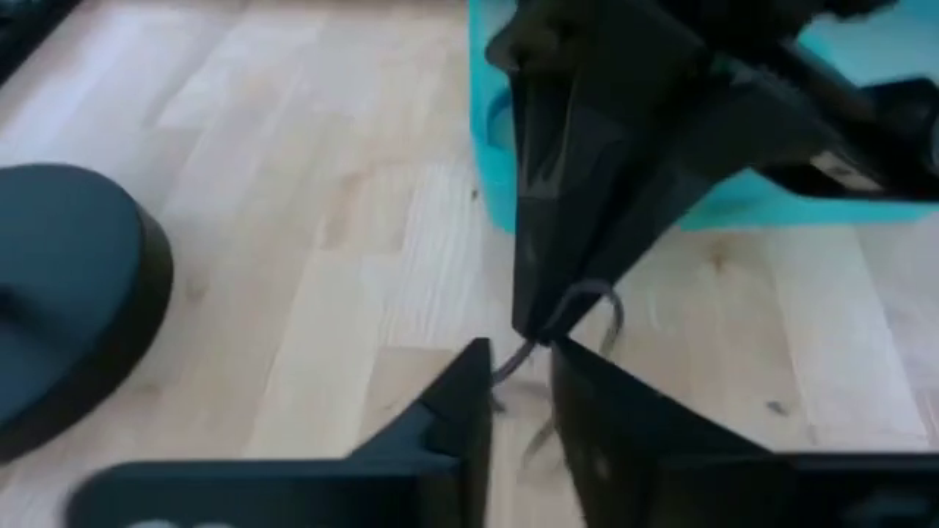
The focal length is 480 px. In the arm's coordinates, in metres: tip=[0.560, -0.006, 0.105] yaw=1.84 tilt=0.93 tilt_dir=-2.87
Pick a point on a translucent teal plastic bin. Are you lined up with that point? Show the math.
Translucent teal plastic bin: pixel (885, 49)
Spot straight below the gripper: (500, 452)
Gap right in the image: about 0.238 m
Gap up in the image: about 0.222 m
Image right, in the arm's axes = (cos(yaw), sin(yaw)) = (cos(1.84), sin(1.84)) = (-0.266, 0.964)
Image up, in the arm's axes = (-sin(yaw), cos(yaw)) = (-0.964, -0.266)
Move = gap right * image right + gap up * image up = 0.238 * (-0.266, 0.964) + 0.222 * (-0.964, -0.266) = (-0.277, 0.170) m
Goal = tip + move = (0.560, -0.006) + (-0.277, 0.170) = (0.283, 0.164) m
Length of the move = sqrt((-0.277)^2 + 0.170^2) = 0.325 m
Lined up (within 0.02 m)? 0.325 >= 0.02, so no
